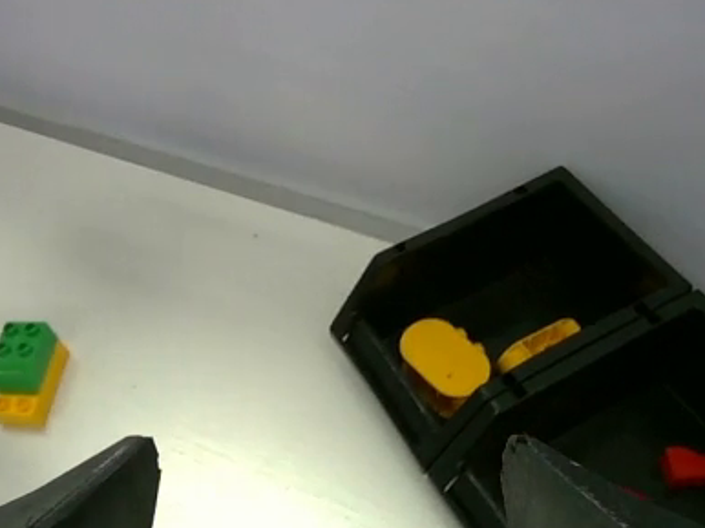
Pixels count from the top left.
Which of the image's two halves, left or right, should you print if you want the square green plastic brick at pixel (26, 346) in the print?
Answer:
left
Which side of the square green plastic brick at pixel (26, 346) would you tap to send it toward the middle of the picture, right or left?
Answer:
left
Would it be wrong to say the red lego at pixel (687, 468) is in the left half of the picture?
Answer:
yes
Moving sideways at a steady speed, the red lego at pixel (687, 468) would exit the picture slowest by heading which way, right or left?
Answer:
left
